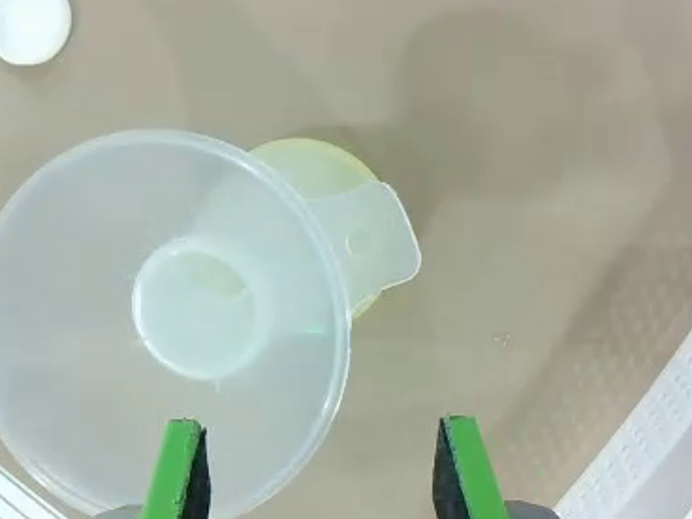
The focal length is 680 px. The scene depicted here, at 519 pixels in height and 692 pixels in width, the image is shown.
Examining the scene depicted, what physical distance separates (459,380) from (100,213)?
0.813 ft

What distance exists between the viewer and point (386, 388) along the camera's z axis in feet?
1.246

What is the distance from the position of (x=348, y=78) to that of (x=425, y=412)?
0.190 m

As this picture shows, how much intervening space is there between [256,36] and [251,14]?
0.013 m

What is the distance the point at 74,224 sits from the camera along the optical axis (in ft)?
0.576

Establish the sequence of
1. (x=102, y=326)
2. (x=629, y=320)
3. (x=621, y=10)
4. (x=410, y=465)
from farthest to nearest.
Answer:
1. (x=410, y=465)
2. (x=629, y=320)
3. (x=621, y=10)
4. (x=102, y=326)

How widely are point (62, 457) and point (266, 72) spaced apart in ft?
0.814

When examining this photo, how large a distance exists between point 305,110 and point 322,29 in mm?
45

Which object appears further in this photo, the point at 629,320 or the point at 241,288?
the point at 629,320

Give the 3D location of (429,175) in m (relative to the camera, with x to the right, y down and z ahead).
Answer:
(0.044, -0.044, 0.356)

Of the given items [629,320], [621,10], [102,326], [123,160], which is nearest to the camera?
[123,160]

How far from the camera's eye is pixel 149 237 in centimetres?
19.8

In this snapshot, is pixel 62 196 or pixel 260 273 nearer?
pixel 62 196

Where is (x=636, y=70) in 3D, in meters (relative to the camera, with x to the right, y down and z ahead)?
(0.155, -0.100, 0.330)

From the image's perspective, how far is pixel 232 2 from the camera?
352 millimetres

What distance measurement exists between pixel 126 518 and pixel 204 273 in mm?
108

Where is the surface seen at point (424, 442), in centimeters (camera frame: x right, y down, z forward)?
(4.6, 10.6, 38.2)

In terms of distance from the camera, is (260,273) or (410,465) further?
(410,465)

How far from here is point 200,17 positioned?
356mm

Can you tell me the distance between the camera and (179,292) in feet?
0.679

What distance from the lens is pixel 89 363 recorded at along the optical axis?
190mm

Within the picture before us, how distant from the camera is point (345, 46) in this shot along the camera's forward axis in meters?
0.349

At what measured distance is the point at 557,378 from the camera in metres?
0.365
